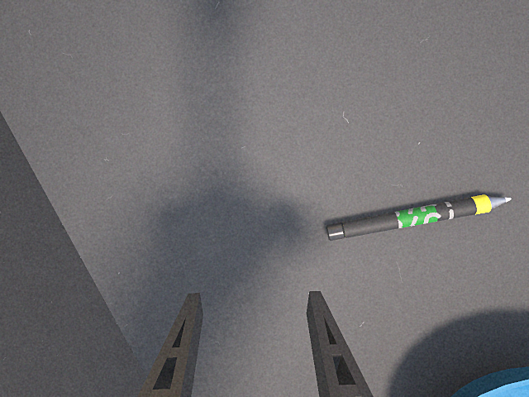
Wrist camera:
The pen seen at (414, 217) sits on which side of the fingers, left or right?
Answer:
To reach the pen seen at (414, 217), the hand has to go right.
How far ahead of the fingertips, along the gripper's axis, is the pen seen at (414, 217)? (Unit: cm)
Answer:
The pen seen at (414, 217) lies ahead of the gripper tips, along the gripper axis, by 5.8 centimeters.
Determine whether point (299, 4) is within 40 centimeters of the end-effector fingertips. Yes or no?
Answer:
Yes
